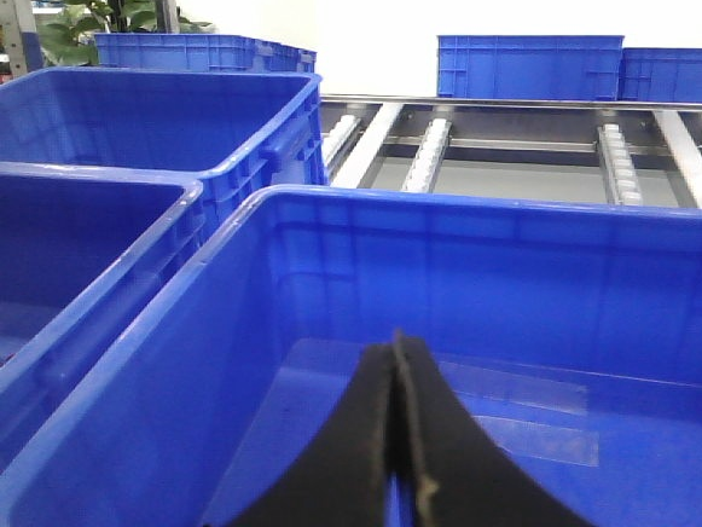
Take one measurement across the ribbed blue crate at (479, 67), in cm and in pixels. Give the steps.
Physical size ≈ 42.8 cm
Edges: (439, 68), (619, 68)
Size in the image = 619 - 439 = 180 px
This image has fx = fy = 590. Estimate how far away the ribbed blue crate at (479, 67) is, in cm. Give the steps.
Distance from the camera = focal length · physical size / size in the image = 590 · 42.8 / 180 = 140.3 cm
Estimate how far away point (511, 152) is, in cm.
111.4
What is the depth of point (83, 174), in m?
0.535
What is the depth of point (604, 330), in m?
0.494
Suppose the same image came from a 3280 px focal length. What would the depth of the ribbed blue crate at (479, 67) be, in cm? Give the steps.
Distance from the camera = focal length · physical size / size in the image = 3280 · 42.8 / 180 = 779.9 cm
